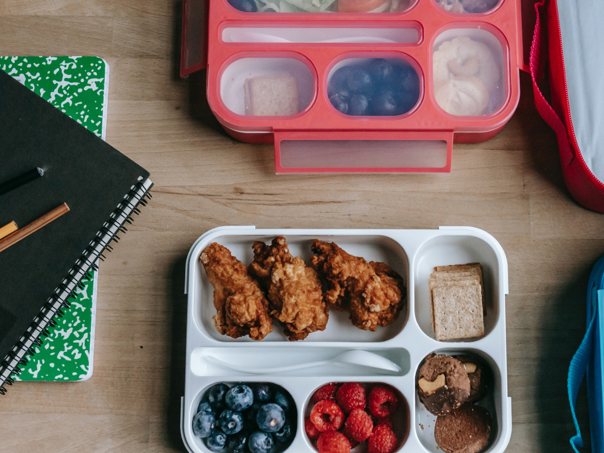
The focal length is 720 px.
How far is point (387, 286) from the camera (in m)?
0.536
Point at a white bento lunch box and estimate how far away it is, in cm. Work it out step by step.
Pixel: (345, 338)
Endpoints: (187, 358), (504, 332)
Size in the image = sqrt((504 - 187)^2 + (358 - 332)^2) = 318 px
Physical size: about 23.9 cm
Depth = focal length * physical size / size in the image = 720 * 23.9 / 318 = 54.1 cm
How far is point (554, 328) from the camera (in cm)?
56.2
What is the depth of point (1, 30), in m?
0.600
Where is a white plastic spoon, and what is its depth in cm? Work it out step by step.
Pixel: (340, 358)
Endpoints: (209, 360), (397, 364)
Size in the image = sqrt((397 - 209)^2 + (364 - 360)^2) = 188 px
Physical size: about 13.9 cm
Depth = focal length * physical size / size in the image = 720 * 13.9 / 188 = 53.2 cm
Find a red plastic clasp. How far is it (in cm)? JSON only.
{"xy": [194, 27], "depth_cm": 57.6}
